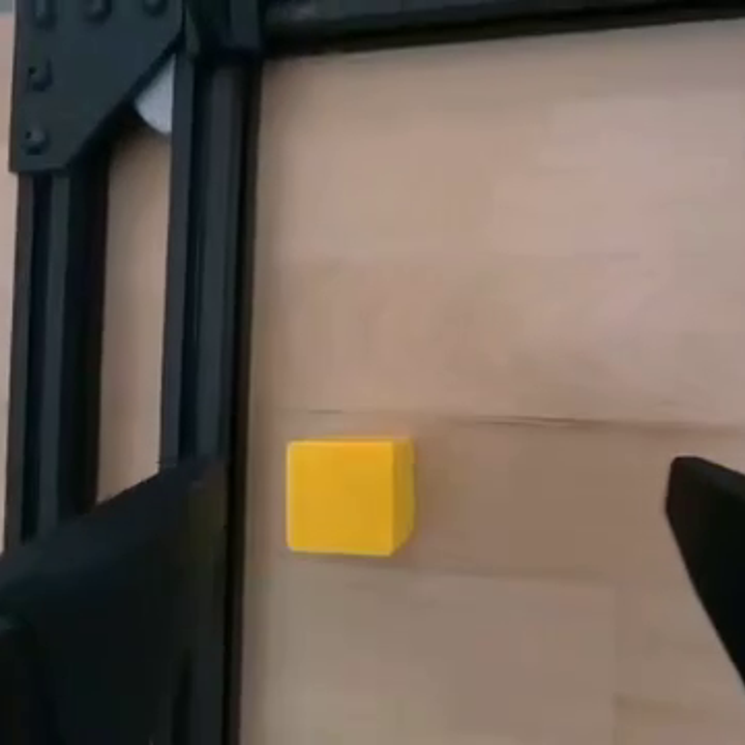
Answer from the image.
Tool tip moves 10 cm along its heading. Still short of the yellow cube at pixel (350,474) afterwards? No.
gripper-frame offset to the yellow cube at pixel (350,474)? It's 0.7 in left, 1.2 in down and 2.5 in forward.
